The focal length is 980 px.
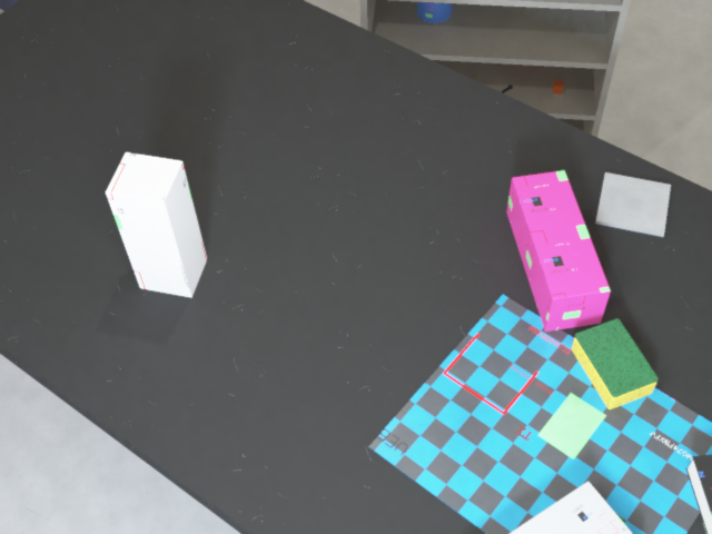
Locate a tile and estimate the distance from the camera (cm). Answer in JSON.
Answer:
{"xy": [633, 204], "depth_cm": 133.3}

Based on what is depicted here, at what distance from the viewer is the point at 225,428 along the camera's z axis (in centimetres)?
115.6

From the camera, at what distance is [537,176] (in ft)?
4.187

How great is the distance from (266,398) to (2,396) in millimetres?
1120

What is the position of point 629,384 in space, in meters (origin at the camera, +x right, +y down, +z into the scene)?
(0.317, 0.136, 1.134)

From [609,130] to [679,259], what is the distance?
1.276m

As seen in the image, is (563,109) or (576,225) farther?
(563,109)

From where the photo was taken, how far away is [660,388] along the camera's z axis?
3.842 ft

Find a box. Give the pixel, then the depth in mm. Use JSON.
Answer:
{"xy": [556, 251], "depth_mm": 1203}

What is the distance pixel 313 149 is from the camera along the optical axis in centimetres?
141.7

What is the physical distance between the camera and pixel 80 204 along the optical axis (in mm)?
1369

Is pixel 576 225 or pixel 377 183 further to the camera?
pixel 377 183

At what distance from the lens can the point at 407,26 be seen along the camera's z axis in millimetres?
2067

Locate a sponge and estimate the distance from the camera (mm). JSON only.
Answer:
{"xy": [614, 364], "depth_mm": 1150}

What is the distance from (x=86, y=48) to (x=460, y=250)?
0.706m

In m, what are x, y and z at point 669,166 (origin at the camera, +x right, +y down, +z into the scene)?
(0.774, -0.249, 2.416)

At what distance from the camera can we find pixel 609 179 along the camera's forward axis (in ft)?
4.461

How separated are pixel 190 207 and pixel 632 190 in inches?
23.70

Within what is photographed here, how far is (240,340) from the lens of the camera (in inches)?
48.34

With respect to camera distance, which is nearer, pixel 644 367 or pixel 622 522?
pixel 622 522
